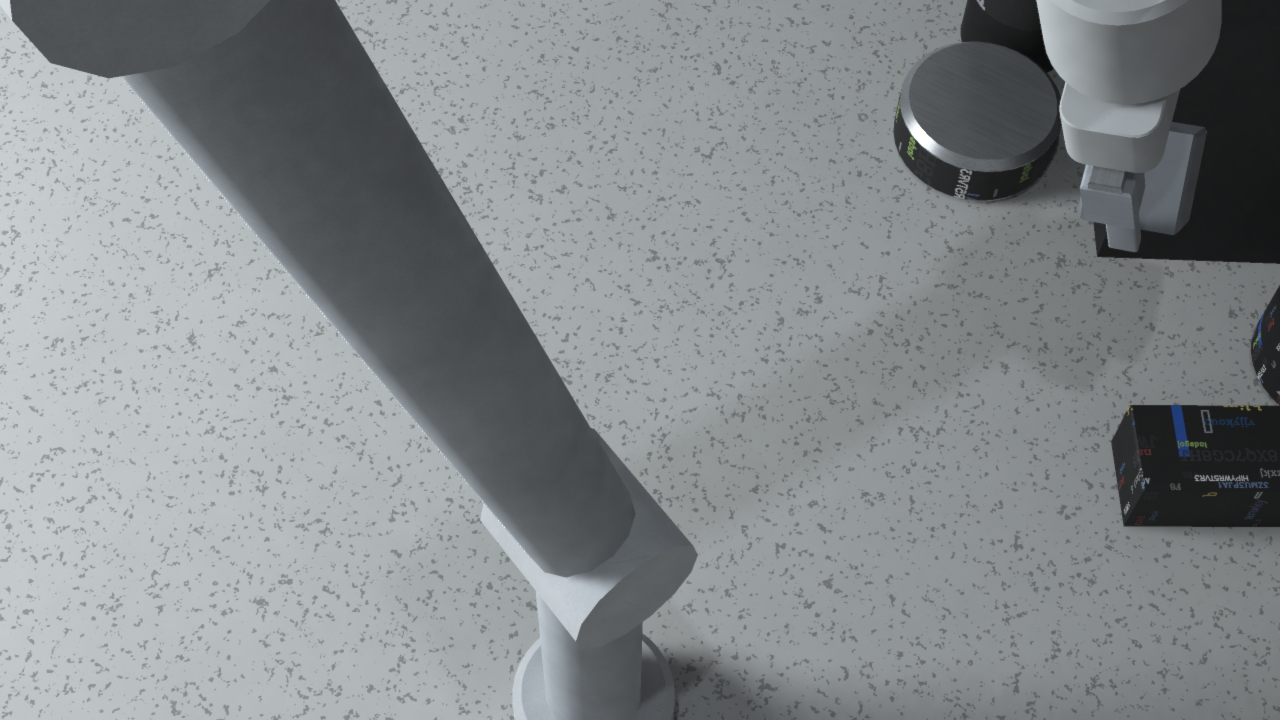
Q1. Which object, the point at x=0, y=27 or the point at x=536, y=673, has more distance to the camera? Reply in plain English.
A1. The point at x=0, y=27, by depth.

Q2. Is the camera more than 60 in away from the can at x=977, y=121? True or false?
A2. False.

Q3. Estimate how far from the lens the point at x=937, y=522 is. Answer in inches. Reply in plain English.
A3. Depth: 34.1 in.

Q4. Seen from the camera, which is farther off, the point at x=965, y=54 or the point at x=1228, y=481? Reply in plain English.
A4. the point at x=965, y=54

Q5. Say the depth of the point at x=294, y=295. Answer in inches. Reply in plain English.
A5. Approximately 36.5 in.

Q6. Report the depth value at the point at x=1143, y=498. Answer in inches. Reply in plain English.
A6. Depth: 33.1 in.

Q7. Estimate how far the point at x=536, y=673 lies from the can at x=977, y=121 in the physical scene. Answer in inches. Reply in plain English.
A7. Somewhere around 14.6 in.

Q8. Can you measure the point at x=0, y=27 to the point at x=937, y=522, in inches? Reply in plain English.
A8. Somewhere around 22.8 in.

